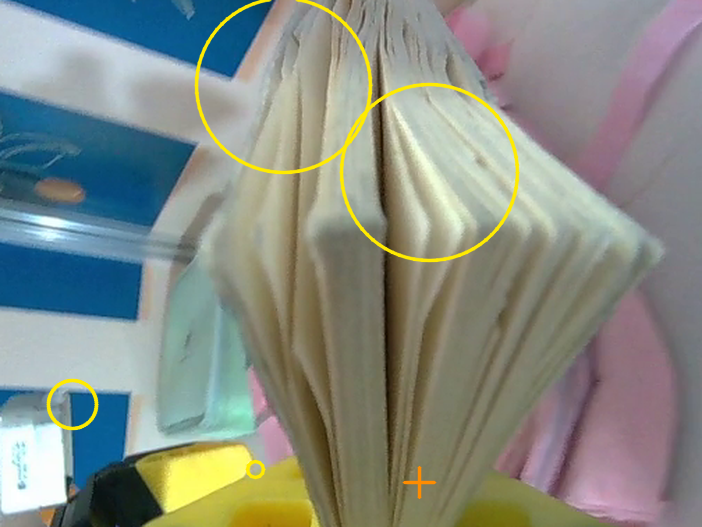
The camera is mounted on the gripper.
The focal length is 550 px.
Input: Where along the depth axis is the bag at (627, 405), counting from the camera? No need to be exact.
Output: Around 238 millimetres
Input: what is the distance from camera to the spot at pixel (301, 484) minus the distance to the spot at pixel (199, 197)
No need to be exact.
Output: Around -721 millimetres
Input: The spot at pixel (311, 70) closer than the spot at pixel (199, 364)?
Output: Yes
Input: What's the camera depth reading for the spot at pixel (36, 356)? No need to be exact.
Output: Around 758 millimetres
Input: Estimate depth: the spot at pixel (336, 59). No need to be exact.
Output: Around 71 millimetres
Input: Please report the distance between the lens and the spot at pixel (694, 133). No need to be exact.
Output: Around 266 millimetres
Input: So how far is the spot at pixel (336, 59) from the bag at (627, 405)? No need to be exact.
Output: Around 228 millimetres
